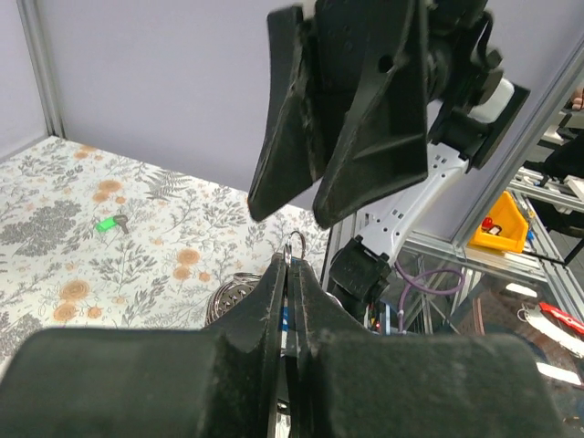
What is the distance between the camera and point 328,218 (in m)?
0.153

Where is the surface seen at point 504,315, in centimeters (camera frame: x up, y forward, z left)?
(-18.2, 70.1, -41.9)

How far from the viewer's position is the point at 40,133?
2.791ft

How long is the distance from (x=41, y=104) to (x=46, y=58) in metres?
0.109

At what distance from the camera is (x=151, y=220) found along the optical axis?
2.280 feet

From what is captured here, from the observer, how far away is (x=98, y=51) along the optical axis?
0.757 metres

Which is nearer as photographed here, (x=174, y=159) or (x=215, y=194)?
(x=215, y=194)

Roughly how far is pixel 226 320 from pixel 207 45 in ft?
2.451

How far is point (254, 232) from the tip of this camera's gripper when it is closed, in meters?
0.588

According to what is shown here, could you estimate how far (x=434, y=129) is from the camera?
1.731 feet

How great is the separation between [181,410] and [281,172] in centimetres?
16.6

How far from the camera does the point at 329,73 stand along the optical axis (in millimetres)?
205

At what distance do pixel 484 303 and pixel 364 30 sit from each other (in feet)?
2.264

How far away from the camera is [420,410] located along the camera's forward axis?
0.095 feet

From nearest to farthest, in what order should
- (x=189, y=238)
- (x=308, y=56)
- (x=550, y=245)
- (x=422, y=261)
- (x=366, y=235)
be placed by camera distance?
1. (x=308, y=56)
2. (x=366, y=235)
3. (x=189, y=238)
4. (x=422, y=261)
5. (x=550, y=245)

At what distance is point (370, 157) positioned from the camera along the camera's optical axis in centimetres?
17.3

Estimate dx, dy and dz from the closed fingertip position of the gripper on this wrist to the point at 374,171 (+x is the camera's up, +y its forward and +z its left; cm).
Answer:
(4.5, 3.0, -4.4)

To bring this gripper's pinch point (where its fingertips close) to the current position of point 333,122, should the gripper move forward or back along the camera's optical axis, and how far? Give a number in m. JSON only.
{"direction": "forward", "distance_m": 0.066}

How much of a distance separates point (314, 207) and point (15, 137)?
3.013 ft

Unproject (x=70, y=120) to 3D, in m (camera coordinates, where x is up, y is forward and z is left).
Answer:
(0.256, 0.873, 0.556)

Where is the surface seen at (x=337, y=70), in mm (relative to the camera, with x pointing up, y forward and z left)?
(88, 202, -25)

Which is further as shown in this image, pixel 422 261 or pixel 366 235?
pixel 422 261

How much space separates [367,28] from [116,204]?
26.31 inches

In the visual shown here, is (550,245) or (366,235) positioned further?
(550,245)

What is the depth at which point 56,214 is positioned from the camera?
653mm

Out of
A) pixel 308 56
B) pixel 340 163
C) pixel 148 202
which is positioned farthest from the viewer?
pixel 148 202

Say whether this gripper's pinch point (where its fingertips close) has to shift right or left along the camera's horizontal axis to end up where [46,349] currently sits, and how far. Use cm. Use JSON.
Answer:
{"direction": "left", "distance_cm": 1.9}
